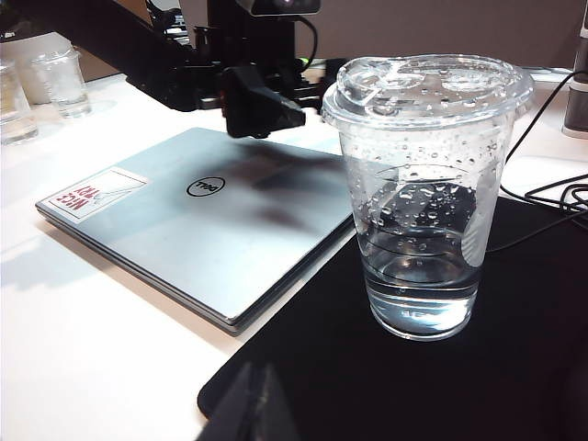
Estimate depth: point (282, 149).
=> About 48.5 cm
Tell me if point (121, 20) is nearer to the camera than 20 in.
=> Yes
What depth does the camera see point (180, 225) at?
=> About 38.0 cm
